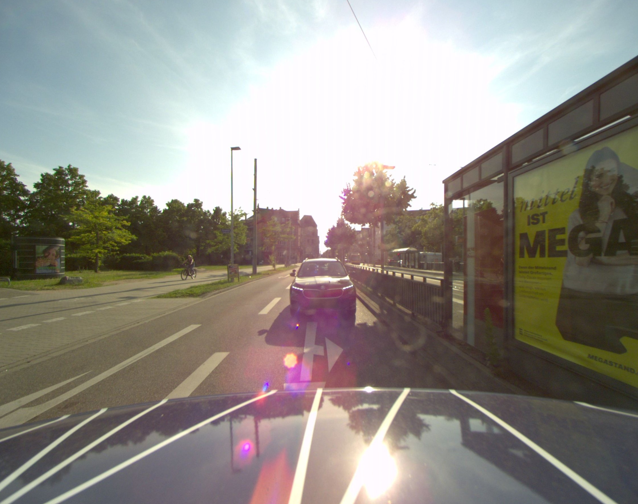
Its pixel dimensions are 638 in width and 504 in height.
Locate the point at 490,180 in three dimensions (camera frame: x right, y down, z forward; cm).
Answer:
(199, -82, 301)

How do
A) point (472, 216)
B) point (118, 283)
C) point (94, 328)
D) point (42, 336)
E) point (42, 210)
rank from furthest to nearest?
point (42, 210), point (118, 283), point (94, 328), point (42, 336), point (472, 216)

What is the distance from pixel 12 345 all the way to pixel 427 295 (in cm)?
811

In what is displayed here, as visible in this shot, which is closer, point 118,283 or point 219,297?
point 219,297

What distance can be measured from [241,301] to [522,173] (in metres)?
9.63

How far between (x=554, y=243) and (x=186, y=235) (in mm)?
51550

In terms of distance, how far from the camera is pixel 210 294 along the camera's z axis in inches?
473

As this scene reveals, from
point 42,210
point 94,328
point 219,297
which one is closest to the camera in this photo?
point 94,328

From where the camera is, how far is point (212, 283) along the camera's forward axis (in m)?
16.3

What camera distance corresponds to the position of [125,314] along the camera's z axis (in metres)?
7.74

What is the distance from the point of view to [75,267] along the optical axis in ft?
92.8

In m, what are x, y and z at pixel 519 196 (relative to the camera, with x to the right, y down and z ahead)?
(2.00, -0.55, 2.59)

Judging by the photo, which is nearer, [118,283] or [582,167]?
[582,167]

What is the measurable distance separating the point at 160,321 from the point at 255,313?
2.62 m

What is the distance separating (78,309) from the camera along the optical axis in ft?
26.4

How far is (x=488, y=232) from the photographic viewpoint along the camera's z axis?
333 cm

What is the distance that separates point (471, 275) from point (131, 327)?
7690 mm

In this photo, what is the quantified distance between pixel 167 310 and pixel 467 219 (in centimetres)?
908

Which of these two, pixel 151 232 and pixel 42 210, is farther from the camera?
pixel 151 232

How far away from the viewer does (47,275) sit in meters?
16.0

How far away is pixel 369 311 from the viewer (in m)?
7.29

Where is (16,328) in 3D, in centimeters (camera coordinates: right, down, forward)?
(-712, 181, 604)

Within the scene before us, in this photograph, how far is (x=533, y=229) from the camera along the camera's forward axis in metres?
2.46
